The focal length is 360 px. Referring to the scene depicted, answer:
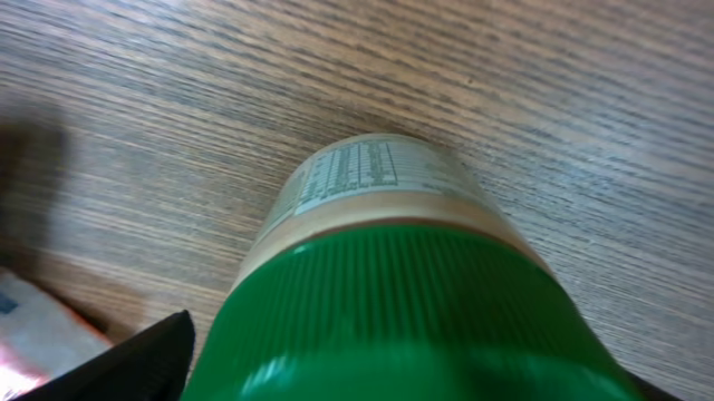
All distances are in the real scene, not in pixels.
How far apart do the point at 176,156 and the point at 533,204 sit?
0.116 m

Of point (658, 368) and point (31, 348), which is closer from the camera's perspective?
point (31, 348)

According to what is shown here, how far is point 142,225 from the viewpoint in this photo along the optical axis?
12.3 cm

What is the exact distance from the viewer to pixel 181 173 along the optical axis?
0.116 m

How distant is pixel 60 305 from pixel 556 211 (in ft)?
0.592

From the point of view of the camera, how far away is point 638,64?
3.97 inches

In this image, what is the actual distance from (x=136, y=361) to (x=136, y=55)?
0.081 m

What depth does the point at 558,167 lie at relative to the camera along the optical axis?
113mm

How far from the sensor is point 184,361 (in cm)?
9.1

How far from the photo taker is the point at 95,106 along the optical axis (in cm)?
10.7

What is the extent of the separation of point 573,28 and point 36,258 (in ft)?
0.624

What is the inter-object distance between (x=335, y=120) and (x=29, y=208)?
108mm

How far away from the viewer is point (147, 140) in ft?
0.366

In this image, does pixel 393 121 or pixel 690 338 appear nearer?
pixel 393 121

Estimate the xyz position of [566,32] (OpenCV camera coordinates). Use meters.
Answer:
(0.058, -0.046, 0.098)

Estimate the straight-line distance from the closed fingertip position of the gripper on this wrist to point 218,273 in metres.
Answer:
0.061

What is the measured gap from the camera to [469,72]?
10.2 centimetres

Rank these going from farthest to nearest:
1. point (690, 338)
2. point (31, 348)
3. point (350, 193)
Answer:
point (690, 338) > point (31, 348) > point (350, 193)

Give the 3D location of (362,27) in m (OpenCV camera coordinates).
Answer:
(0.002, -0.047, 0.098)

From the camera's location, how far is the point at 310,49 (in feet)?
0.330

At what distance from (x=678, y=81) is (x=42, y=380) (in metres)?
0.214

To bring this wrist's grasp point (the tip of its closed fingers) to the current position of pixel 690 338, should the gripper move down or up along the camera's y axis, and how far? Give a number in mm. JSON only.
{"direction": "down", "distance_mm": 19}

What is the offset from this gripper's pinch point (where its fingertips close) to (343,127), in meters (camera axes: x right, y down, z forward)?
(-0.003, -0.056, 0.014)

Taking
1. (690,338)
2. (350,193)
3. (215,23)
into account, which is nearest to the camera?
(350,193)

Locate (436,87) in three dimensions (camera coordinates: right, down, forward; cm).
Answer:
(2.4, -3.2, 10.4)

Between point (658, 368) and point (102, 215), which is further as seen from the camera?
point (658, 368)

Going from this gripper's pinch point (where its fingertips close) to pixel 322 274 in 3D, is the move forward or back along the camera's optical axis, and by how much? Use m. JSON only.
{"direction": "back", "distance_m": 0.040}
